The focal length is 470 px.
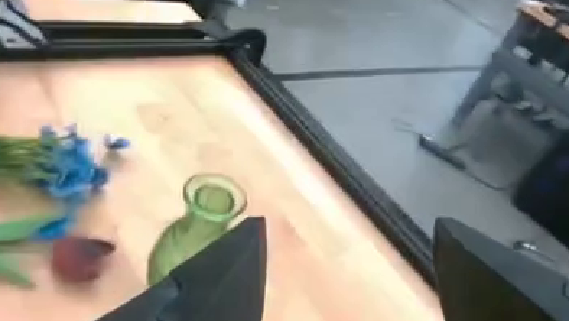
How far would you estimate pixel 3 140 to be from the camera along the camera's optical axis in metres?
0.47

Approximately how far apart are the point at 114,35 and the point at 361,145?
5.709 feet

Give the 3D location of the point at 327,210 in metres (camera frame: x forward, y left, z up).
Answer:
(0.606, -0.056, -0.064)

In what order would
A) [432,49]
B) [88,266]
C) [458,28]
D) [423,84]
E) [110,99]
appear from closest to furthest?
[88,266]
[110,99]
[423,84]
[432,49]
[458,28]

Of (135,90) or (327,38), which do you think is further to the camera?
(327,38)

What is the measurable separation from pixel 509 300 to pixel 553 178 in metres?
2.57

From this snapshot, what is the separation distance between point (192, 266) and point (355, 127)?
94.48 inches

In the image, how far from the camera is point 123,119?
61.1 centimetres

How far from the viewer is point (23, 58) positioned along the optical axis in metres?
0.63

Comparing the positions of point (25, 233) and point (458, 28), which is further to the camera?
point (458, 28)

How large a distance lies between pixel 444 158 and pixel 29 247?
2.34 m

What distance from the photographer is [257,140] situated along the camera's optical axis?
0.67 metres

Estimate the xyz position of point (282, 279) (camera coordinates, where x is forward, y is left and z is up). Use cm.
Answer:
(49.9, 0.1, -12.6)

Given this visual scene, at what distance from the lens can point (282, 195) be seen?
0.60 m

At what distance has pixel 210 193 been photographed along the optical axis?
1.238ft

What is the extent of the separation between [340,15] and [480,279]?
377.8 centimetres

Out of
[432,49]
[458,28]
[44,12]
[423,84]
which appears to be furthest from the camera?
[458,28]

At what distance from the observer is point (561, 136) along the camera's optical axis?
2240 millimetres

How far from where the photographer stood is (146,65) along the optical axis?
721mm

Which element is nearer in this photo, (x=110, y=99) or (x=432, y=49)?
(x=110, y=99)

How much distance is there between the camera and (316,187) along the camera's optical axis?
63.5 cm

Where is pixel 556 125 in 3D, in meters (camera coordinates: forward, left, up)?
(2.700, -1.634, 0.212)

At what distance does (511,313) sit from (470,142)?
2891 mm
